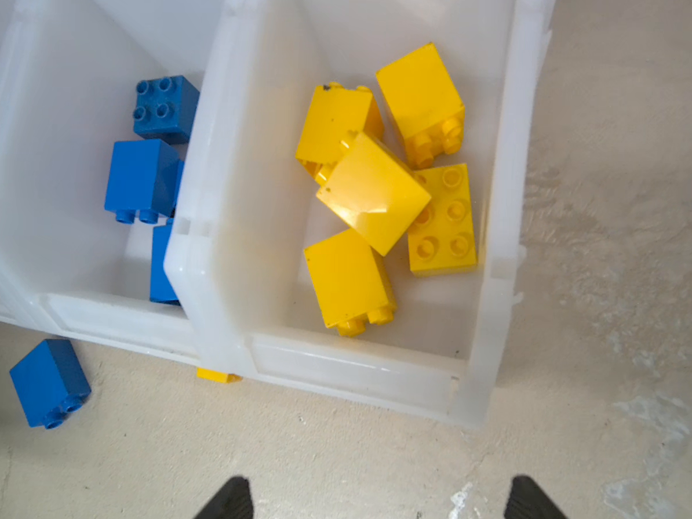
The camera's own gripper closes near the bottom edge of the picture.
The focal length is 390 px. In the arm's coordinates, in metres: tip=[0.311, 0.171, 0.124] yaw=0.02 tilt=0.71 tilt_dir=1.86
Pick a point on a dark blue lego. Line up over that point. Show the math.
Dark blue lego: at (47, 377)
Where the gripper would land: (424, 433)
Error right in the image: about -0.221 m
Error up in the image: about 0.027 m
Image right, in the arm's axes = (cos(yaw), sin(yaw)) = (cos(0.02), sin(0.02)) = (1.000, 0.020)
Image up, in the arm's axes = (-sin(yaw), cos(yaw)) = (-0.020, 1.000)
Move = error right * image right + error up * image up = -0.221 * (1.000, 0.020) + 0.027 * (-0.020, 1.000) = (-0.222, 0.023) m
New position = tip + move = (0.311, 0.171) + (-0.222, 0.023) = (0.089, 0.194) m
Distance to move = sqrt((-0.222)^2 + 0.023^2) = 0.223 m
Lined up before moving (within 0.02 m)? 0.223 >= 0.02, so no
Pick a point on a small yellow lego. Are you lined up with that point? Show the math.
Small yellow lego: at (418, 89)
Where the gripper would land: (424, 433)
Error right in the image: about 0.006 m
Error up in the image: about 0.154 m
Image right, in the arm's axes = (cos(yaw), sin(yaw)) = (cos(0.02), sin(0.02)) = (1.000, 0.020)
Image up, in the arm's axes = (-sin(yaw), cos(yaw)) = (-0.020, 1.000)
Move = error right * image right + error up * image up = 0.006 * (1.000, 0.020) + 0.154 * (-0.020, 1.000) = (0.003, 0.154) m
New position = tip + move = (0.311, 0.171) + (0.003, 0.154) = (0.314, 0.325) m
Distance to move = sqrt(0.003^2 + 0.154^2) = 0.154 m
Lined up (within 0.02 m)? 0.154 >= 0.02, so no
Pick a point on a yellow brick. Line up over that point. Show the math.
Yellow brick: at (441, 232)
Where the gripper would land: (424, 433)
Error right in the image: about 0.014 m
Error up in the image: about 0.091 m
Image right, in the arm's axes = (cos(yaw), sin(yaw)) = (cos(0.02), sin(0.02)) = (1.000, 0.020)
Image up, in the arm's axes = (-sin(yaw), cos(yaw)) = (-0.020, 1.000)
Move = error right * image right + error up * image up = 0.014 * (1.000, 0.020) + 0.091 * (-0.020, 1.000) = (0.012, 0.091) m
New position = tip + move = (0.311, 0.171) + (0.012, 0.091) = (0.323, 0.262) m
Distance to move = sqrt(0.012^2 + 0.091^2) = 0.092 m
Lined up before moving (within 0.02 m)? 0.092 >= 0.02, so no
